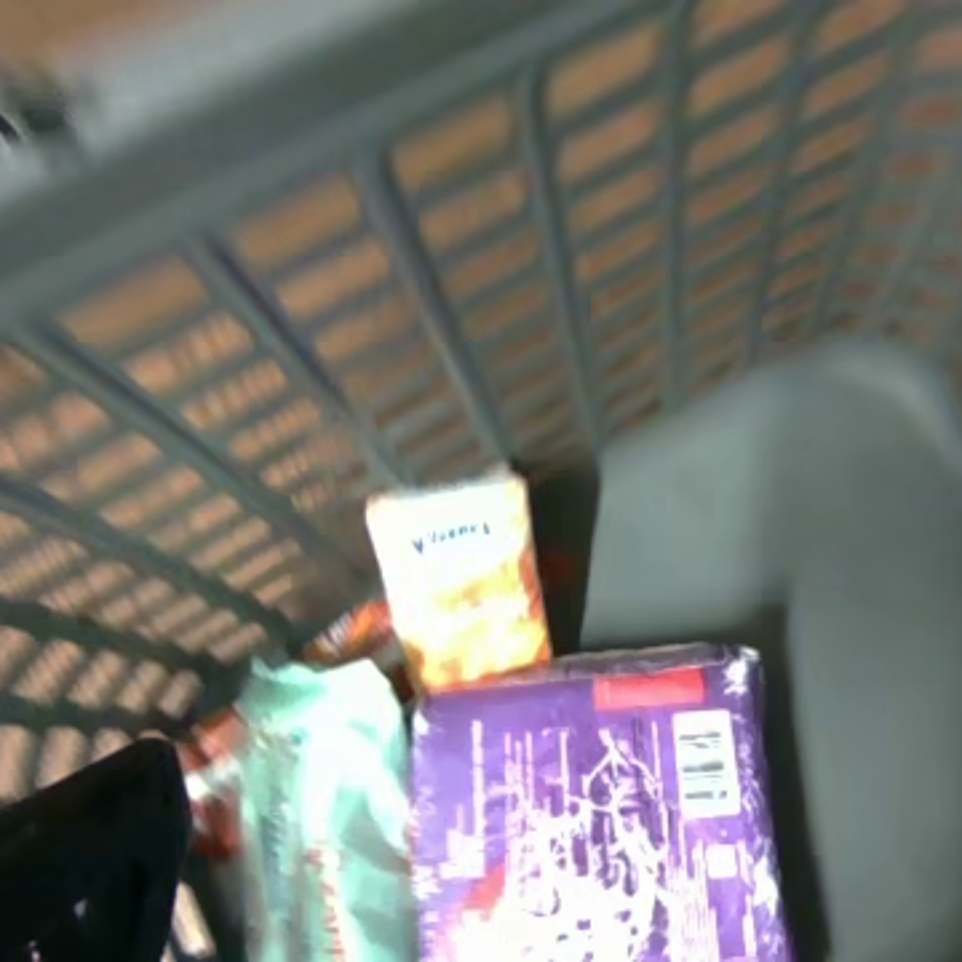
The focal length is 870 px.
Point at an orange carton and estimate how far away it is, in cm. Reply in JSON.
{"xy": [463, 578], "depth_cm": 31.7}
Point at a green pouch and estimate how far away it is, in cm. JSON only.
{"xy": [330, 800], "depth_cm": 29.7}
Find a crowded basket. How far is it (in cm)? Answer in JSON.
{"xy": [535, 295], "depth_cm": 24.3}
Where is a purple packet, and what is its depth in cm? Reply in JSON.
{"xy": [589, 800], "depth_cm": 28.4}
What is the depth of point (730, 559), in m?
0.359
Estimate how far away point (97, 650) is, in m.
0.278
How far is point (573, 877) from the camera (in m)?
0.276
